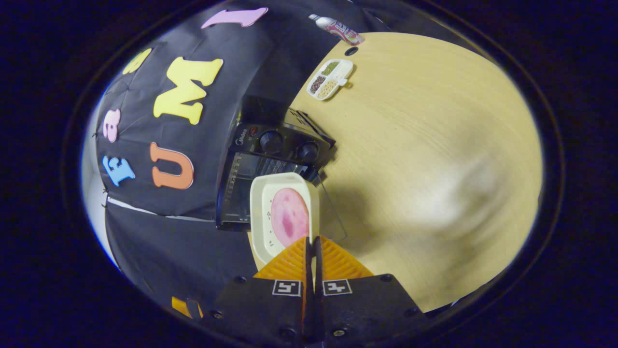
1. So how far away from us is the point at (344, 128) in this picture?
31.1 cm
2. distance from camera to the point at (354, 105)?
29.0 cm
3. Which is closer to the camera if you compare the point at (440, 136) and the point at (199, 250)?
the point at (440, 136)
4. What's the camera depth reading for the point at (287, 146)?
26.2 cm
